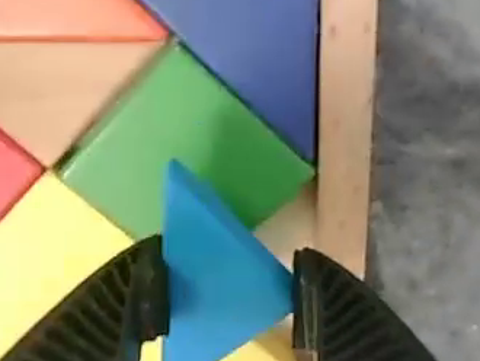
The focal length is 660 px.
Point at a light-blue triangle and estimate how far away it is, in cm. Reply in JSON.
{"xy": [207, 248], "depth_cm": 11.8}
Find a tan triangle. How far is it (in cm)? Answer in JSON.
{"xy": [25, 96], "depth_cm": 13.0}
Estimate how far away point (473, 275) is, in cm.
14.6
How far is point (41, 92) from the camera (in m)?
0.13
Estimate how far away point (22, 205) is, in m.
0.14
